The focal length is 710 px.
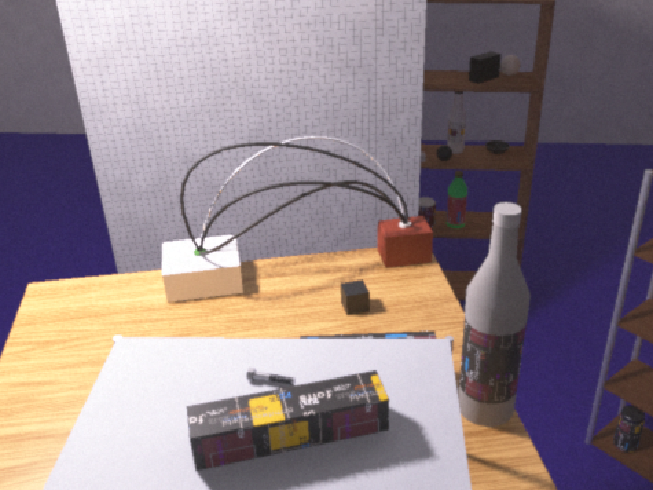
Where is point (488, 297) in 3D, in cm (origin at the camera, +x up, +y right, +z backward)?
(-6.2, 19.0, -82.0)

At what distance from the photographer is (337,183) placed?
1165 millimetres

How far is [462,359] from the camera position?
897mm

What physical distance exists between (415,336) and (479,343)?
0.134 meters

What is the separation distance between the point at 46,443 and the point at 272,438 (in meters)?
0.421

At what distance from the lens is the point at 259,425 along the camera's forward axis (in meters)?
0.636

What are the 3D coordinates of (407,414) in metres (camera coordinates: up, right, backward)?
(-0.168, 0.080, -0.695)

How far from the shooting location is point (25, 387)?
1018mm

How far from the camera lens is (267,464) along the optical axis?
0.649 metres

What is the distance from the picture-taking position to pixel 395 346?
0.789 m

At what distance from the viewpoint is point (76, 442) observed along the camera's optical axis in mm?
684

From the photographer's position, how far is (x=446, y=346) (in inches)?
30.91

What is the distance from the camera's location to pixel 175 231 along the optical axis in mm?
1816

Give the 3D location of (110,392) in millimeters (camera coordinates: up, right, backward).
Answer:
(-153, -222, -742)
